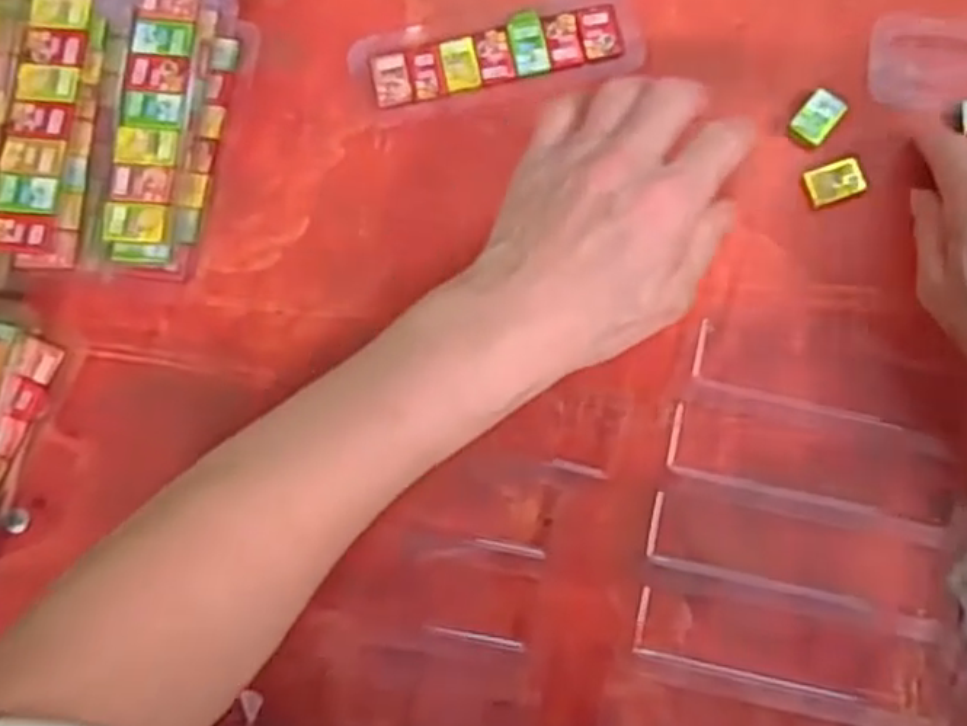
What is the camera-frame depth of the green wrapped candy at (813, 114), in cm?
43.1
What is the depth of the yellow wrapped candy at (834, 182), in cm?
42.7
